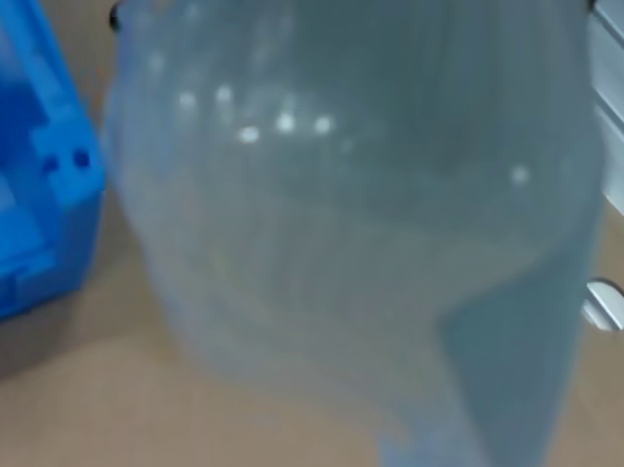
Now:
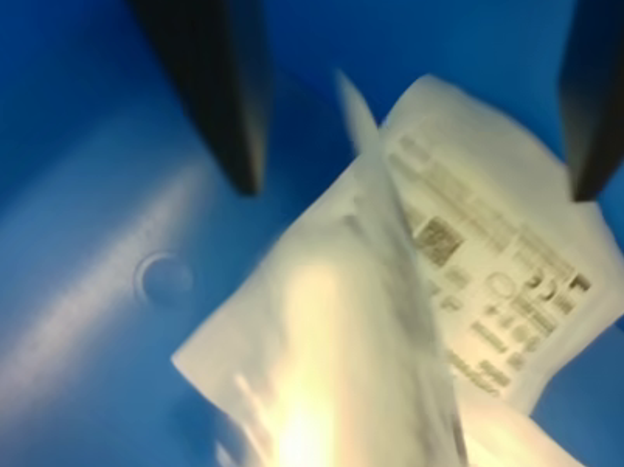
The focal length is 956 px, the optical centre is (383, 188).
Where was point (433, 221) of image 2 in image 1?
out of view
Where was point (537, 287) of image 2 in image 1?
out of view
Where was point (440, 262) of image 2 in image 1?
out of view
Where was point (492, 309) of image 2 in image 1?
out of view
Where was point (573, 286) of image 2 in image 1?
out of view
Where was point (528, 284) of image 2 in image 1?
out of view
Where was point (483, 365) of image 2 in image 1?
out of view
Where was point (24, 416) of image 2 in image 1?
out of view
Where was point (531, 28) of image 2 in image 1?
out of view
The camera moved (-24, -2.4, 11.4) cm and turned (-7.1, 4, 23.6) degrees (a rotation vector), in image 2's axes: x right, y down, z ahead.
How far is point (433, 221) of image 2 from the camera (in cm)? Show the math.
In image 1: out of view, so can't triangulate
Depth ~ 20.4 cm
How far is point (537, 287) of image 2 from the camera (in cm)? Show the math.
In image 1: out of view, so can't triangulate
Depth ~ 20.4 cm
